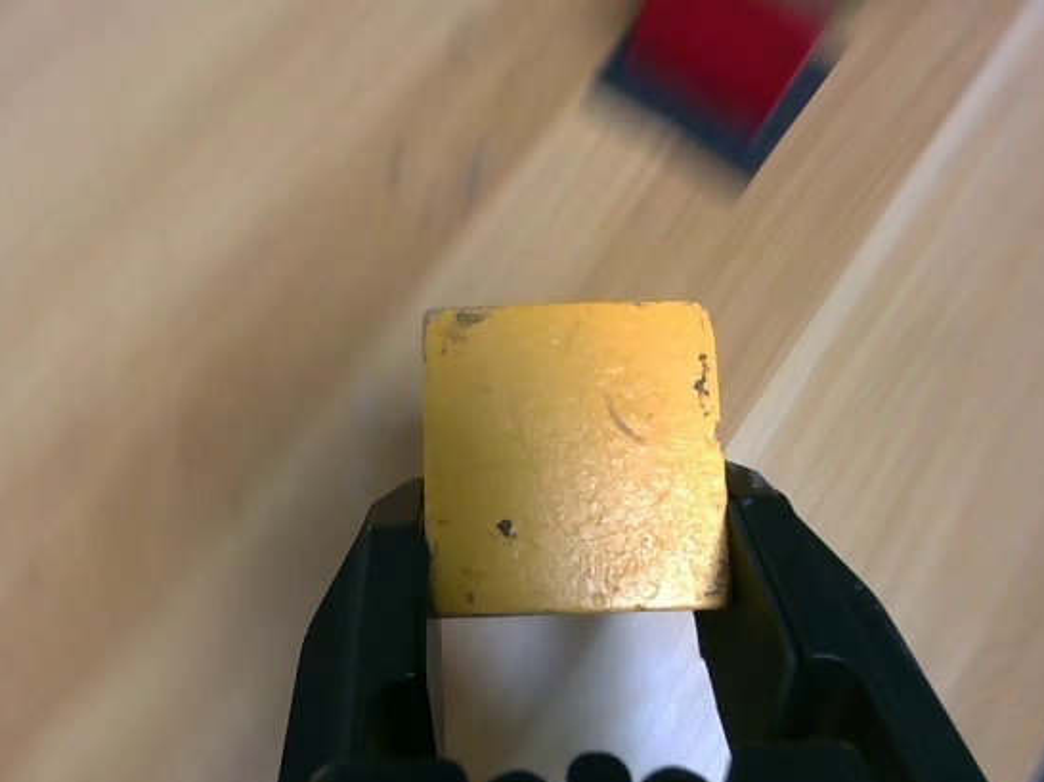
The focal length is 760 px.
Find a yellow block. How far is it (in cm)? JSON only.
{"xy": [574, 463], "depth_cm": 10.1}
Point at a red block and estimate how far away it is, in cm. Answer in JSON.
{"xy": [731, 56], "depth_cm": 17.8}
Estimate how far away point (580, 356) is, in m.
0.104
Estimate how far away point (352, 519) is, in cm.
16.1
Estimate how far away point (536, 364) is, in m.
0.104
